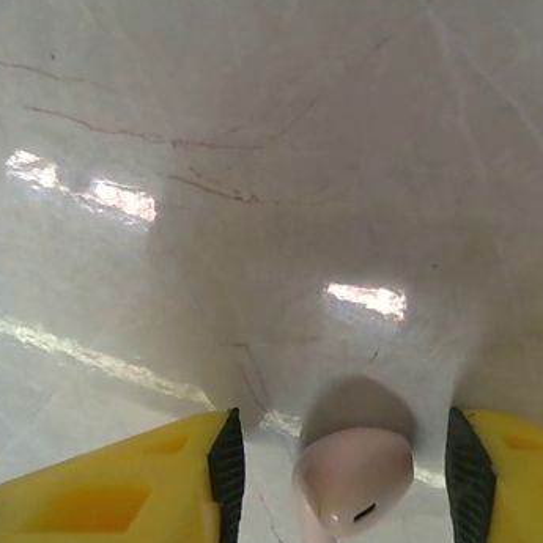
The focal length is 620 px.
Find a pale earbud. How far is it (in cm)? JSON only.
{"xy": [350, 482], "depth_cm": 8.7}
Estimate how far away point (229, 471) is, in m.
0.084
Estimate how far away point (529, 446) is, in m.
0.076
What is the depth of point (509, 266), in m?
0.078
